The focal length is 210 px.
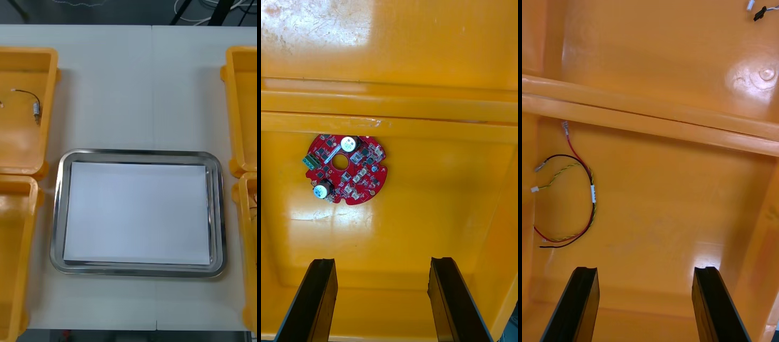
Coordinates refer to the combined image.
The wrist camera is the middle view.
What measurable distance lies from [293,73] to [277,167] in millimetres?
108

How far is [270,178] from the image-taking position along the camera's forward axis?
0.823 ft

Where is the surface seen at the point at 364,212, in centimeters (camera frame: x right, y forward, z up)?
(-2.5, 27.0, -6.1)

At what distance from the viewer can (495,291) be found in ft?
0.87

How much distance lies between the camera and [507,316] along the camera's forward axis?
0.859 feet

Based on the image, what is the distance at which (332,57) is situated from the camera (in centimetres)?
19.9

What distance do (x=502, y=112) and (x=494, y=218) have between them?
16.7cm

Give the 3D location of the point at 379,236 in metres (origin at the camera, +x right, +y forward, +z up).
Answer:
(-0.007, 0.287, -0.096)

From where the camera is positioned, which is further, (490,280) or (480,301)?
(480,301)

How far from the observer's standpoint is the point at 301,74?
0.671ft

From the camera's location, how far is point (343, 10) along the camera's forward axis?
0.601 ft

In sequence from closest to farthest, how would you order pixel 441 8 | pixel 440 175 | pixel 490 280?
pixel 441 8
pixel 440 175
pixel 490 280

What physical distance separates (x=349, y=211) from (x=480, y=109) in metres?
0.19

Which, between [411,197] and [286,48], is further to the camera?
[411,197]

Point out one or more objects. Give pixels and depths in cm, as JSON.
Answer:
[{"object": "circuit board", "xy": [362, 176], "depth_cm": 23.2}]

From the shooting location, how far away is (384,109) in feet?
0.51

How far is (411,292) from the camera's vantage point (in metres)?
0.33

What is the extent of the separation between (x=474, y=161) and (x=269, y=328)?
0.34 m
